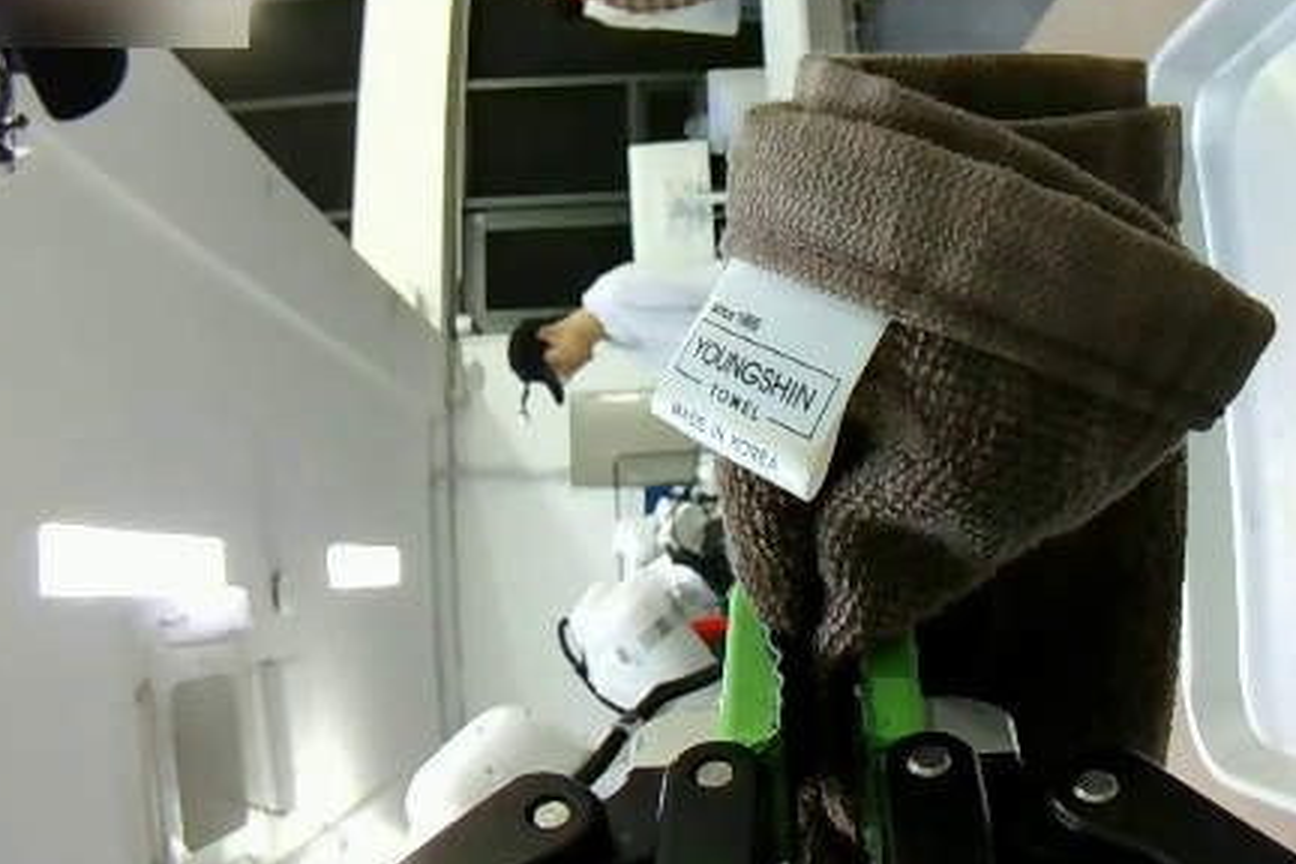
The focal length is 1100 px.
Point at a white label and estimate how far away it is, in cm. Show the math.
Position in the image: (769, 361)
Opposite edges: (730, 458), (799, 286)
Apparent size = √((799 − 730)² + (458 − 286)²) = 185 px
True size ≈ 2.0 cm
Distance = focal length × true size ÷ apparent size = 1100 × 2.0 ÷ 185 = 11.9 cm
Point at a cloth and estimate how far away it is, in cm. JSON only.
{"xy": [982, 196], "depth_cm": 10.6}
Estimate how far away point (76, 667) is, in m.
2.122
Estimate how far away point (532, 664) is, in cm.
509.3
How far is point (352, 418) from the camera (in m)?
4.460
